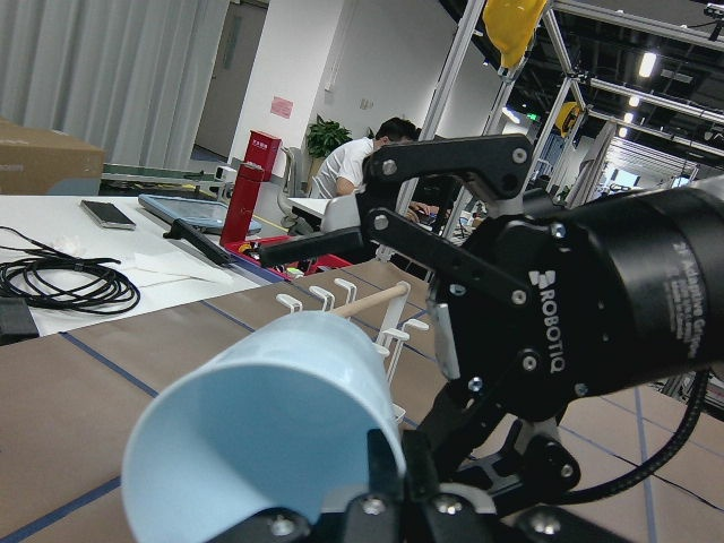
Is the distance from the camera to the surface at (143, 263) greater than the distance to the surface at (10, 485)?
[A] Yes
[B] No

A

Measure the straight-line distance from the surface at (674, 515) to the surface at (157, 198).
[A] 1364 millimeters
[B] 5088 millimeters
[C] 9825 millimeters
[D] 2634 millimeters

A

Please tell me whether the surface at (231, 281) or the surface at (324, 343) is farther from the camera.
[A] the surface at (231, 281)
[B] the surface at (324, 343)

A

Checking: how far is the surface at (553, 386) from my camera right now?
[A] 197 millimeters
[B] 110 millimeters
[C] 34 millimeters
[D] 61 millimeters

A

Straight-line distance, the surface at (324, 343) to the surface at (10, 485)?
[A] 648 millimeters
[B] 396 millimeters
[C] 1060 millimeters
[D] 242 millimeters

B

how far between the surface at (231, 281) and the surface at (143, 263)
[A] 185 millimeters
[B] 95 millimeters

A

